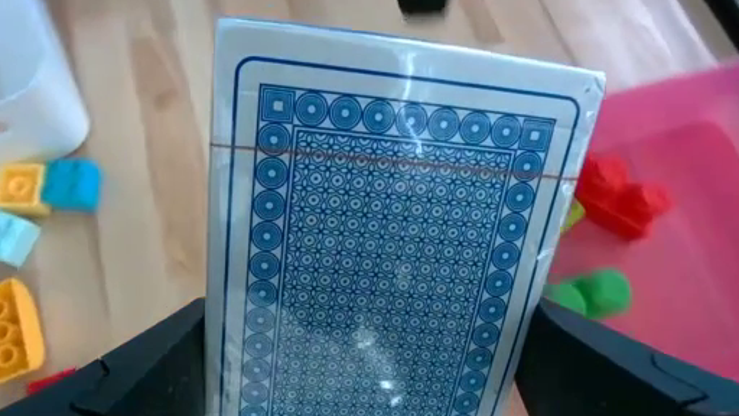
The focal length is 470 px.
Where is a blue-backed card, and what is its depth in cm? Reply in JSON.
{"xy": [394, 259], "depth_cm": 8.7}
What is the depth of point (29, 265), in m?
0.34
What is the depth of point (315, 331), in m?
0.09
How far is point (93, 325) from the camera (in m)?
0.32
